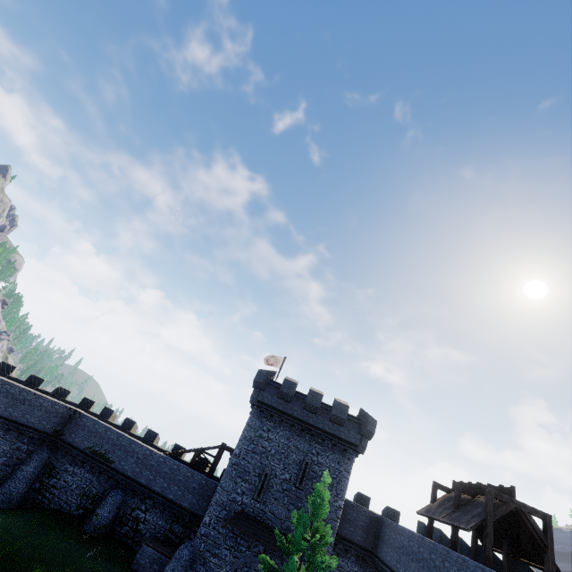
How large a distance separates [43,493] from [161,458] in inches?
407

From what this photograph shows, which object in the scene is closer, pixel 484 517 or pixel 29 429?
pixel 484 517

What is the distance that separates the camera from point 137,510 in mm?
25188

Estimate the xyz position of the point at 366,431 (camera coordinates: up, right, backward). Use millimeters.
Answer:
(-12727, 7088, -25062)

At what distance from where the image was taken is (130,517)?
24938mm

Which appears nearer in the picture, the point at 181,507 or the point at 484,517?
the point at 484,517

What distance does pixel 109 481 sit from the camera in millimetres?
26219

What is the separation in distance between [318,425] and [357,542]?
9455mm

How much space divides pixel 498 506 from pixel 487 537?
1.86 m

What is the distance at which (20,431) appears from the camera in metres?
26.3

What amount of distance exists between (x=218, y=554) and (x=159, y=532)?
22.3 feet

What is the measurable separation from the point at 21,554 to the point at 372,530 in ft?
80.2

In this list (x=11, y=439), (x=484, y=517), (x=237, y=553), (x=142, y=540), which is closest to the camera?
(x=484, y=517)

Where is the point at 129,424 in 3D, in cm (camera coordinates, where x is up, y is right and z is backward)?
(-1550, -1760, -3209)

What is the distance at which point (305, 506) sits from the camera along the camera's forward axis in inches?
901

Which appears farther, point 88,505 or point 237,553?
point 88,505

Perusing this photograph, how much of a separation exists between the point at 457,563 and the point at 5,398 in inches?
1402

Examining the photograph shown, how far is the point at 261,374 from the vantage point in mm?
27609

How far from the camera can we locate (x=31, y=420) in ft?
87.0

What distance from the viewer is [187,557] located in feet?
68.3

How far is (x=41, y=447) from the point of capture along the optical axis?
26984mm

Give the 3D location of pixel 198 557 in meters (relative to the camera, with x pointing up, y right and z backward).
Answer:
(-19.99, -6.42, -21.08)

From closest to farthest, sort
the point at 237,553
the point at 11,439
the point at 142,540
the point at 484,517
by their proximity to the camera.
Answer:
the point at 484,517
the point at 237,553
the point at 142,540
the point at 11,439
